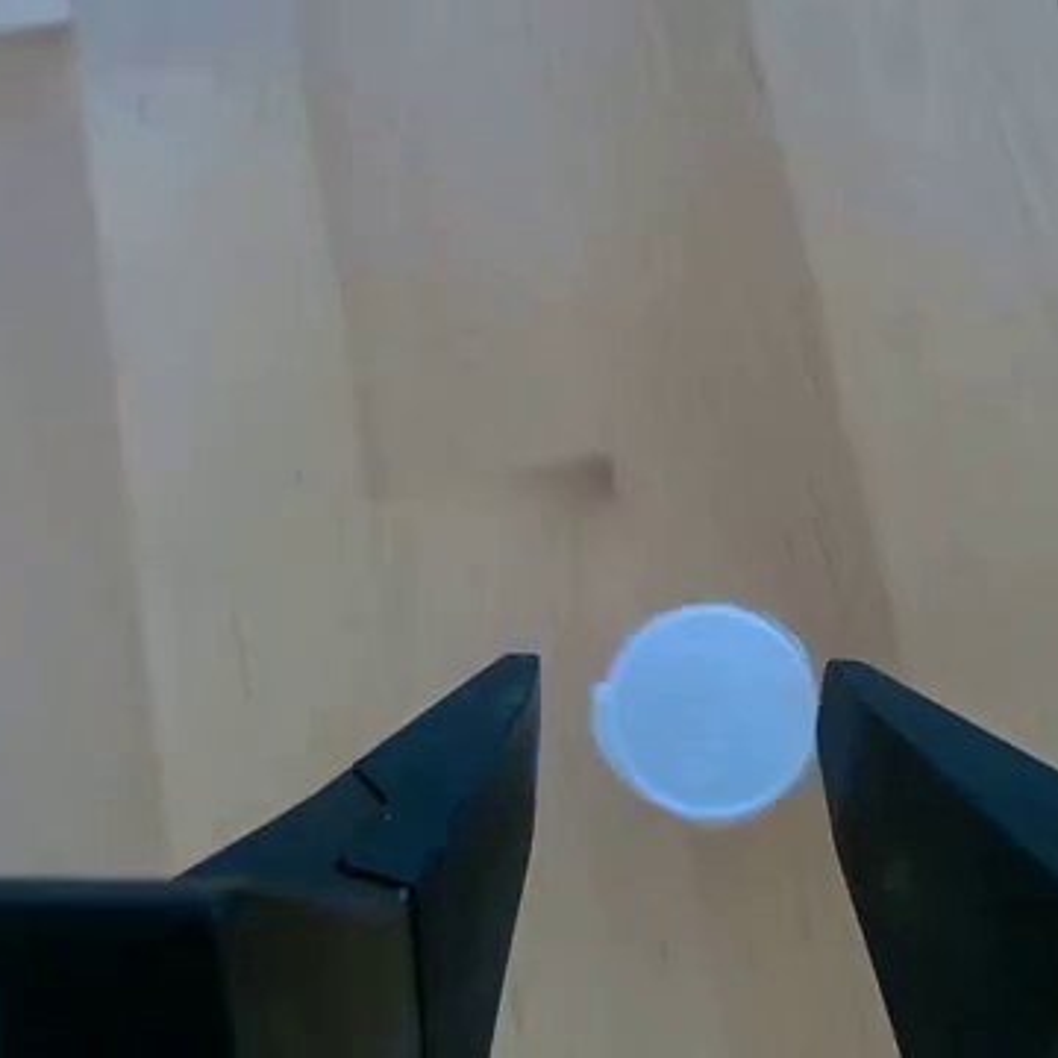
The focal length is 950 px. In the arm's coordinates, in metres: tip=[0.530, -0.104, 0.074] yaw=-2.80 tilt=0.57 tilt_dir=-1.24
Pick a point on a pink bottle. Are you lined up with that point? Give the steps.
Pink bottle: at (709, 709)
Where the gripper would land: (676, 708)
Gap right in the image ≈ 0.004 m
Gap up in the image ≈ 0.001 m
Image right, in the arm's axes = (cos(yaw), sin(yaw)) = (cos(-2.80), sin(-2.80)) = (-0.942, -0.335)
Image up, in the arm's axes = (-sin(yaw), cos(yaw)) = (0.335, -0.942)
Move = gap right · image right + gap up · image up = 0.004 · (-0.942, -0.335) + 0.001 · (0.335, -0.942) = (-0.003, -0.002) m
Goal = tip + move = (0.530, -0.104) + (-0.003, -0.002) = (0.527, -0.106) m
Distance to move = √((-0.003)² + (-0.002)²) = 0.004 m
Lined up (within 0.02 m)? 0.004 < 0.02, so yes
